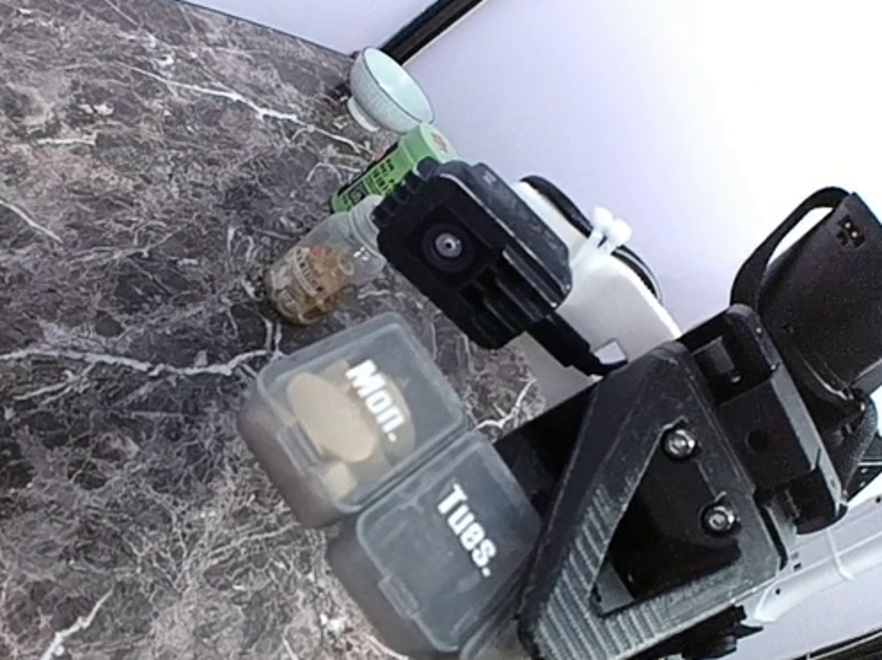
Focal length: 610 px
One of the containers has a width of 3 cm.
